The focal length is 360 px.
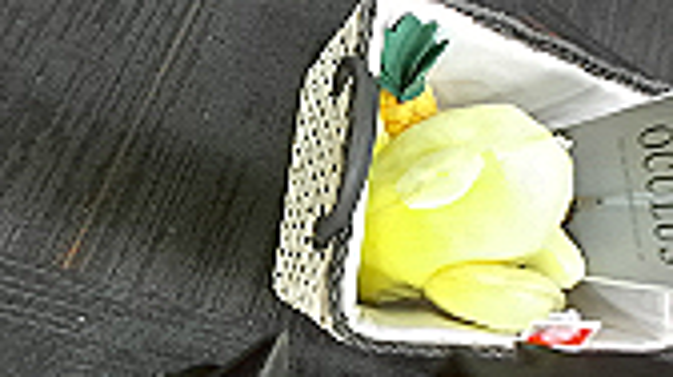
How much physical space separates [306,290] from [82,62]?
319mm

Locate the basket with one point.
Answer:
(314, 210)

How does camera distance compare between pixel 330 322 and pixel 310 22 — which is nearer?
pixel 330 322

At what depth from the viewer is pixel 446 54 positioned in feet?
1.161

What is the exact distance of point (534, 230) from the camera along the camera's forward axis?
0.290m

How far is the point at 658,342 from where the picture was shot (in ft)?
1.171

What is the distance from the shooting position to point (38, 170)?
0.335 meters

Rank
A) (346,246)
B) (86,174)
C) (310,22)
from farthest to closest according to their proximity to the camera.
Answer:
(310,22) → (86,174) → (346,246)

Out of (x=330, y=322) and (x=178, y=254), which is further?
(x=178, y=254)

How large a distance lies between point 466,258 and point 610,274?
191 millimetres

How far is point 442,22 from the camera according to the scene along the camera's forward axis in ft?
1.033

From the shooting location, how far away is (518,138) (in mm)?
294

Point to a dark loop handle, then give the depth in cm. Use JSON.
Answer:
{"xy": [362, 138], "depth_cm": 21.7}

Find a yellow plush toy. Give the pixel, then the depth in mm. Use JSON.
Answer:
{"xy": [462, 210], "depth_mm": 279}

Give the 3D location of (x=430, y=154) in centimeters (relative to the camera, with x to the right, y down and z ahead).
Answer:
(7.7, -3.5, 28.1)

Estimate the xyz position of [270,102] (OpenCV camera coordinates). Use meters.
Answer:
(-0.072, -0.113, 0.421)

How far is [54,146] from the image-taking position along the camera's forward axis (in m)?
0.342

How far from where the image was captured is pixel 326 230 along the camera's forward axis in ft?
0.851

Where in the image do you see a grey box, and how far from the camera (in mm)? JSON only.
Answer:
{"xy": [630, 202], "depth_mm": 339}

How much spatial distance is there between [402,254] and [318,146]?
125mm

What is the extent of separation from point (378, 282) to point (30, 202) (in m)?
0.328
